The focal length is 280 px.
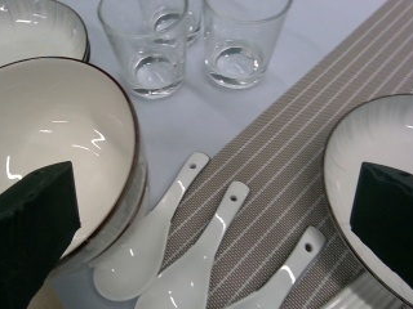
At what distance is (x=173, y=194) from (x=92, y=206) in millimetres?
63

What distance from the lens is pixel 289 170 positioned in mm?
250

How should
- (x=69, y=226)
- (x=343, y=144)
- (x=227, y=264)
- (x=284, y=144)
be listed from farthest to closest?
(x=284, y=144)
(x=343, y=144)
(x=227, y=264)
(x=69, y=226)

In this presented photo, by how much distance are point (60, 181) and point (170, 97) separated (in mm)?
223

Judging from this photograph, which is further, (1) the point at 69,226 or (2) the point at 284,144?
(2) the point at 284,144

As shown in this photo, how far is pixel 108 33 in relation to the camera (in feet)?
0.699

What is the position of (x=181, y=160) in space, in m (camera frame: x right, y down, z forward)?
(-0.023, 0.005, 0.252)

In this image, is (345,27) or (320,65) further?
(345,27)

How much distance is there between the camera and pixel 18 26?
296mm

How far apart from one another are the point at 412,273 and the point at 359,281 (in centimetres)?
15.4

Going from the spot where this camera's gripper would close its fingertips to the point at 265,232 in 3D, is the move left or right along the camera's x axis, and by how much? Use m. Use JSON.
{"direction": "right", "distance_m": 0.044}

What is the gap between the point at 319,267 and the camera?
0.698 feet

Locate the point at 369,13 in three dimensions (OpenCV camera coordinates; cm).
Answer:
(19.7, -17.1, 35.1)

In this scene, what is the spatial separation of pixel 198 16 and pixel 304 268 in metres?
0.296

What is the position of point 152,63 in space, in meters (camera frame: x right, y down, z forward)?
(-0.046, -0.078, 0.237)

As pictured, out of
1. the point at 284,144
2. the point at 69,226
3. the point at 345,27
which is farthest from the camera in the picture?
the point at 345,27

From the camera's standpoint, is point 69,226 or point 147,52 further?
point 147,52

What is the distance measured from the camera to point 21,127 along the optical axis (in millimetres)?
182

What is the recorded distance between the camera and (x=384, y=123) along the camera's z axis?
25.7 centimetres

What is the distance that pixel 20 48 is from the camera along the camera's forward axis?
0.964 ft

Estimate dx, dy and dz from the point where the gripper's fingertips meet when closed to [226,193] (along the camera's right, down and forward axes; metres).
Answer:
(0.014, 0.025, 0.113)

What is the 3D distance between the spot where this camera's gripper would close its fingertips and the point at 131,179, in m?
0.048

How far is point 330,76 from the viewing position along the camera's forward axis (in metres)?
0.301

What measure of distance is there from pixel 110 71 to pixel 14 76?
0.461ft

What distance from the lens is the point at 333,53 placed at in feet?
1.042

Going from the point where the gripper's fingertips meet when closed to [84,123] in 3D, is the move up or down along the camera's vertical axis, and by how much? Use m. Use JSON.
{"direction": "up", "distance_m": 0.027}
